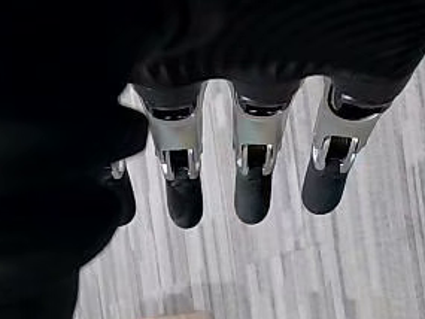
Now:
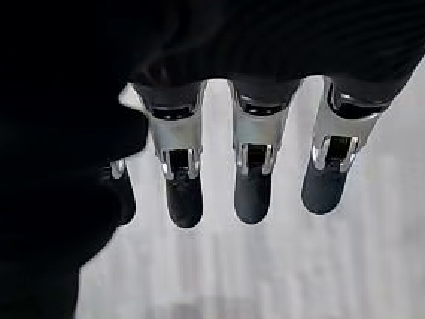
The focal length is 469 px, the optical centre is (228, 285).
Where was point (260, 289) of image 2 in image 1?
[242, 271]
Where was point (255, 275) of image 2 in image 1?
[237, 257]
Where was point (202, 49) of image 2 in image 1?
on the gripper
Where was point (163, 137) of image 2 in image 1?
on the gripper
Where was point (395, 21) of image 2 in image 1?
on the gripper
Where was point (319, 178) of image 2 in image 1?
on the gripper
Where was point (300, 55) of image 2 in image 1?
on the gripper
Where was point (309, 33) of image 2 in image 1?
on the gripper
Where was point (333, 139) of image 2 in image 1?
on the gripper
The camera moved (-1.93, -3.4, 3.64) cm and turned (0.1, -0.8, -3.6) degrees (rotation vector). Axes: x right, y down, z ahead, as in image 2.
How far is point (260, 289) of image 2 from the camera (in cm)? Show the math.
Same point in image 1: (242, 271)
Lens distortion: small
Corrected for the turn = (242, 271) rotated by (-0.1, 0.8, 3.6) degrees = (249, 273)
Disparity in y = 273 - 289 = -16 px
Pixels from centre = 273 - 285 = -12 px
Depth = (focal length * move down - pixels from centre * move ahead) / disparity = (469 * (-3.4) - (-12) * 3.64) / (-16) = (-1594.6 - (-43.68)) / (-16) = -1550.92 / (-16) = 96.9 cm
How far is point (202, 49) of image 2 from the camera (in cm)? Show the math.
Same point in image 1: it moves with the camera, so can't triangulate
Estimated depth ≈ 7.5 cm
